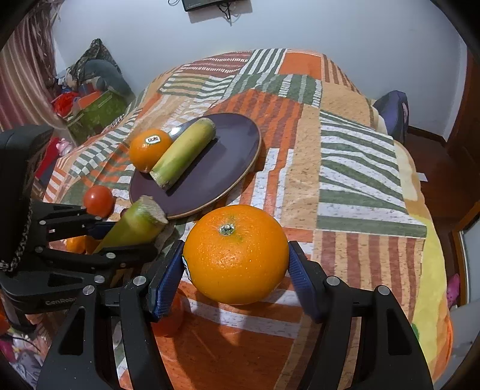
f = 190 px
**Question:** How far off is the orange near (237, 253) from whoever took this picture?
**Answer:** about 88 mm

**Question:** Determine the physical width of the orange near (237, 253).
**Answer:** about 59 mm

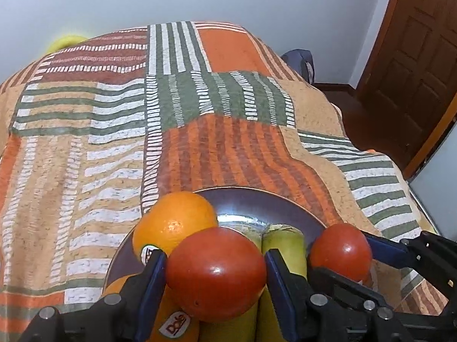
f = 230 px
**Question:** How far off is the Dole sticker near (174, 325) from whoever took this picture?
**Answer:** about 111 mm

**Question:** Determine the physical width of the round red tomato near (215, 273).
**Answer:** about 46 mm

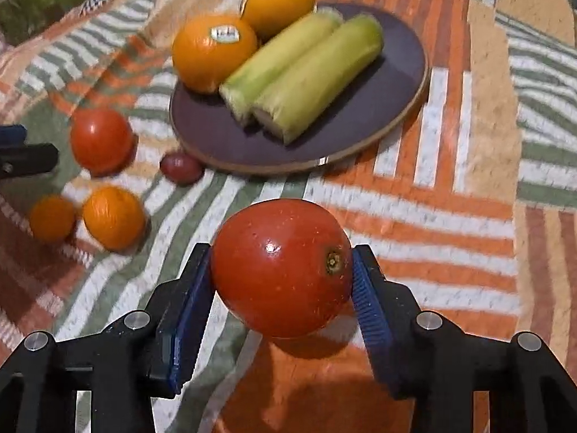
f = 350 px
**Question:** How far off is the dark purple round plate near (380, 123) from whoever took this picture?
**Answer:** about 192 mm

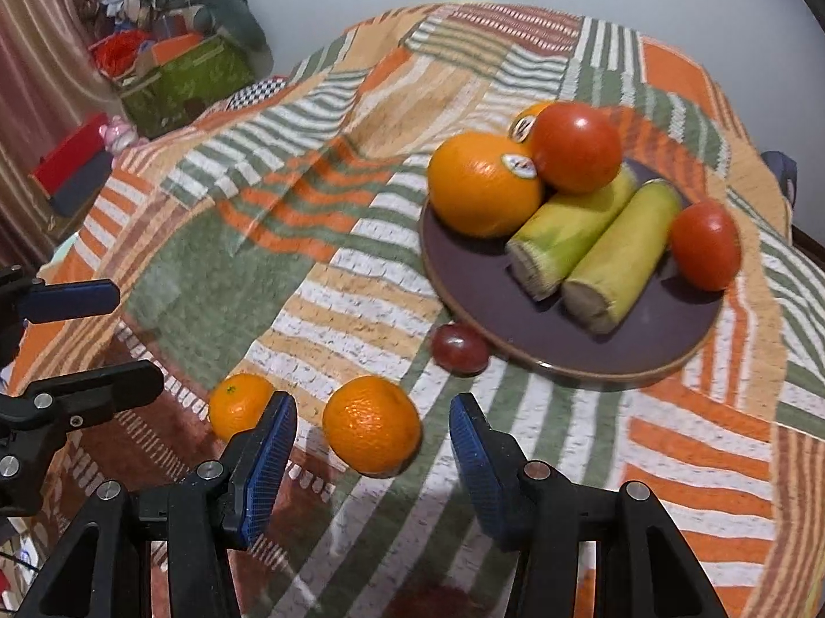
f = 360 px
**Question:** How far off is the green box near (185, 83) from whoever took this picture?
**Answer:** about 1017 mm

